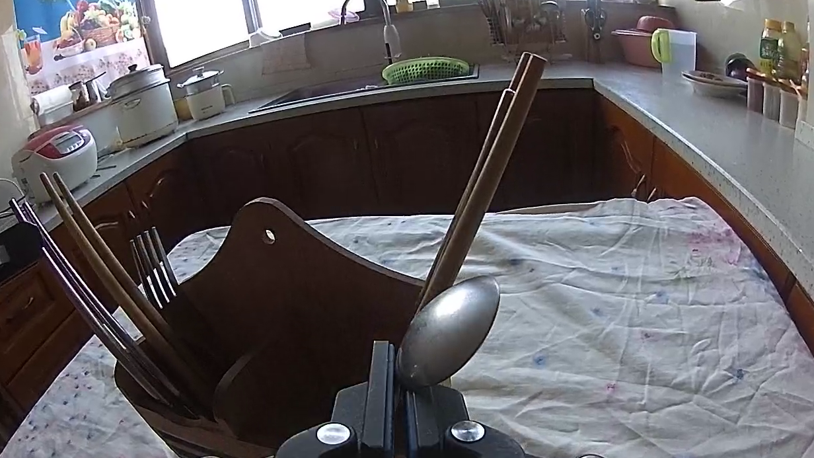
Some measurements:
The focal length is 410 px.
1. How far into the scene is the wooden utensil holder at x=291, y=316, counting from the camera? Answer in metres. Just the number.
0.171
2. Distance of the green basket at x=427, y=69 from the lens? Answer in metres. Just the number.
1.151
3. Pick the farther one: the metal spoon at x=450, y=331 or the fork at x=156, y=270.
fork
4. How far from the camera would you say the white flowered tablecloth at x=648, y=323 is? Answer in metres. Just the number.
0.278
5. Using depth, how far is the white flowered tablecloth at x=648, y=323 from the fork at x=156, y=270? Answer in metres. Just the number.
0.344
6. Give me a length estimate for the metal spoon at x=450, y=331. Answer in metres. Just the number.
0.035
